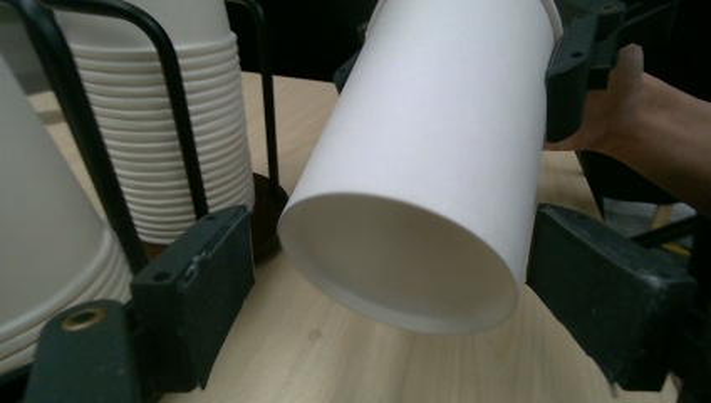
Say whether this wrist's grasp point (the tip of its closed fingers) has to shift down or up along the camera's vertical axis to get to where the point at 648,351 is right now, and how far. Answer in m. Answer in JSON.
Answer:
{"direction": "down", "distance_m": 0.019}

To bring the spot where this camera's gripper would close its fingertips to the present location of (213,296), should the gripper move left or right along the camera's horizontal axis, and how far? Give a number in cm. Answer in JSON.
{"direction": "left", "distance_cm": 3.9}

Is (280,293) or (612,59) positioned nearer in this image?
(612,59)

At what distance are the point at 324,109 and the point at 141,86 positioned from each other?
0.284 metres

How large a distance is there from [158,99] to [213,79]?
26 mm

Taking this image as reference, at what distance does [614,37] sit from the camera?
0.388 ft

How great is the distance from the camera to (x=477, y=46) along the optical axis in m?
0.081

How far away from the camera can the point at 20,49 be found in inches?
52.35

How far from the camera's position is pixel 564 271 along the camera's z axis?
80 mm

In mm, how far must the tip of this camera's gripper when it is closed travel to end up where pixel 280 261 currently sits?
109

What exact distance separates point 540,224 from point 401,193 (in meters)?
0.046

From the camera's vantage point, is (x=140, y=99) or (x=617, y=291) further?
(x=140, y=99)

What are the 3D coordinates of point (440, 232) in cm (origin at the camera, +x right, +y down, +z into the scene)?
(1.6, 0.6, 6.6)

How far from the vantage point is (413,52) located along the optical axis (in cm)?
8.1

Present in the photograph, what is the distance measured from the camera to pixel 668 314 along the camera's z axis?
59 millimetres

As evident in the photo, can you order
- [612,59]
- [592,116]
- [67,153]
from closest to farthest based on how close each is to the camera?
[612,59] < [592,116] < [67,153]

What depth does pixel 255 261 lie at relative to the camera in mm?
200

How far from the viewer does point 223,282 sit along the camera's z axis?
7.8 cm

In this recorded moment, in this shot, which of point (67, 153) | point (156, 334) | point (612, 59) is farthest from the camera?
point (67, 153)

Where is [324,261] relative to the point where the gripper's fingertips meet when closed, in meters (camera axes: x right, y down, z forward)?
(-0.018, 0.008, -0.025)

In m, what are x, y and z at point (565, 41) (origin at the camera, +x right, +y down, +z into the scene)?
(0.063, -0.048, 0.107)

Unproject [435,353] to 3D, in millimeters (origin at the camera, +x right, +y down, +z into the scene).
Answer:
(35, 67, 159)

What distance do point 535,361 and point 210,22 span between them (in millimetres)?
207

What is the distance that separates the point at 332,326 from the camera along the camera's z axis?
0.554 feet

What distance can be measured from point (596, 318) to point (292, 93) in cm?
45.1

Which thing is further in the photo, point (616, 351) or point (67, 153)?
point (67, 153)
